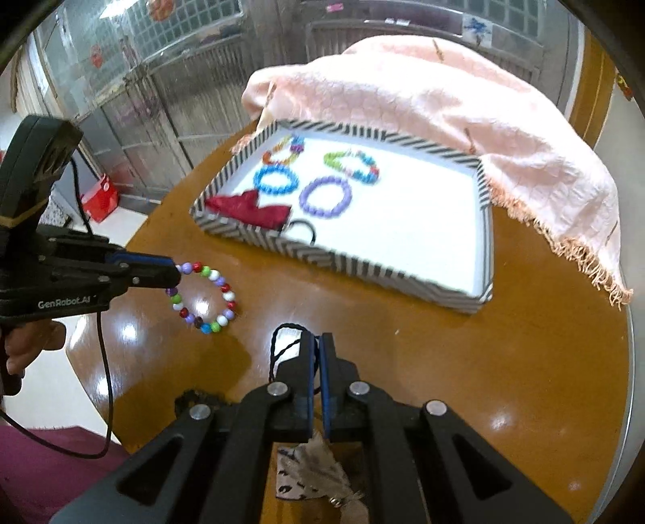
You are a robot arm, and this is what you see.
The distance between the lens and point (256, 221) is 23 centimetres.
As the crow flies, point (492, 297) to point (286, 87) is 46 centimetres.
The distance from the camera to point (292, 424) is 7 centimetres.
Relative to the camera, point (286, 87) sits at a depth of 36 centimetres.
Comparing point (221, 400) and point (382, 405), the more distant object is point (221, 400).
